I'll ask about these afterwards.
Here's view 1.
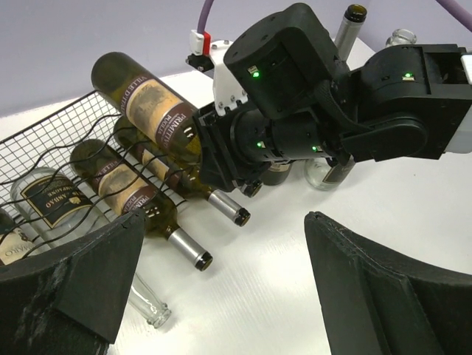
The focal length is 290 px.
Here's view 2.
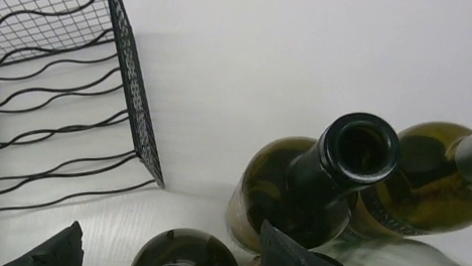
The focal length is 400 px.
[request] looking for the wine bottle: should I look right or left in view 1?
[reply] left
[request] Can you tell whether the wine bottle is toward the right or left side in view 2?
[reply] right
